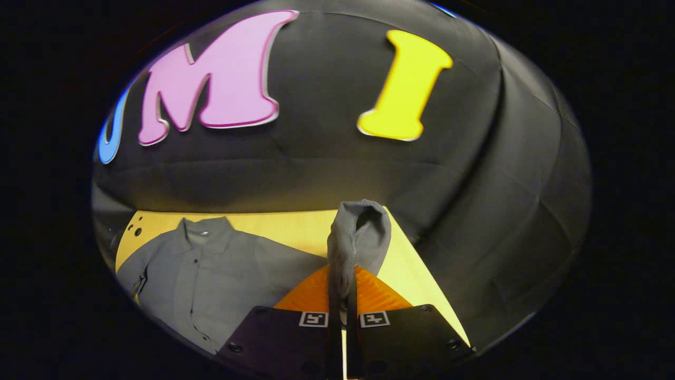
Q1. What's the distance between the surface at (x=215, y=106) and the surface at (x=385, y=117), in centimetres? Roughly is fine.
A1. Close to 35 centimetres.

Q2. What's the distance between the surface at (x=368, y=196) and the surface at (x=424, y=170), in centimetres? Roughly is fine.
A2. Close to 21 centimetres.

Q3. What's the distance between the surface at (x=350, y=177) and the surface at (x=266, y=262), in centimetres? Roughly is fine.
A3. Close to 33 centimetres.

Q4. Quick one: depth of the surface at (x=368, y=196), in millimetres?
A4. Depth: 528 millimetres.

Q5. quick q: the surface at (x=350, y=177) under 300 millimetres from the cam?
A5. No

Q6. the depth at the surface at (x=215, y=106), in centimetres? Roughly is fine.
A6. The camera is 21 centimetres from the surface at (x=215, y=106).

